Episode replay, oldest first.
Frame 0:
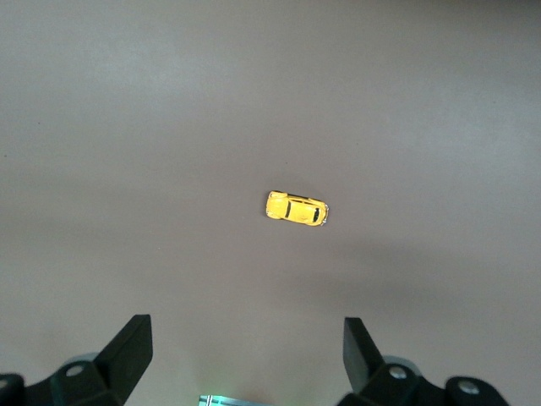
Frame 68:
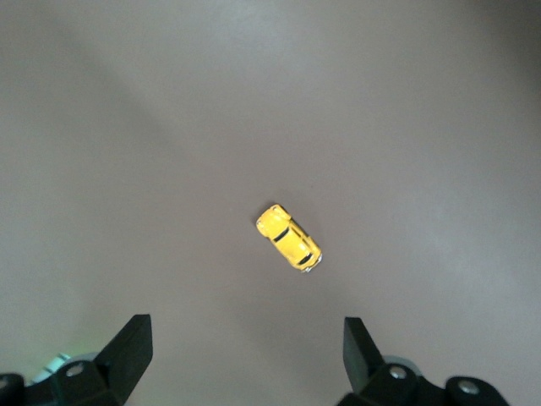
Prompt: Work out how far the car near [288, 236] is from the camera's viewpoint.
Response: approximately 460 millimetres

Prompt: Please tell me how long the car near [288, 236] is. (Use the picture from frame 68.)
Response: approximately 110 millimetres

